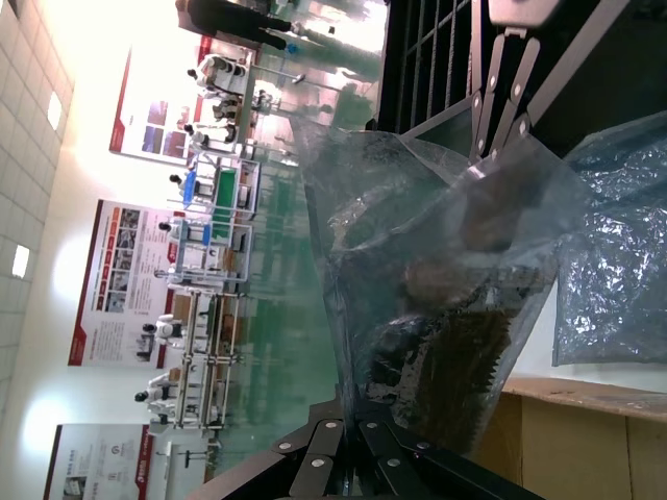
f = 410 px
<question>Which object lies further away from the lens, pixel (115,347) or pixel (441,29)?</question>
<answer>Pixel (115,347).</answer>
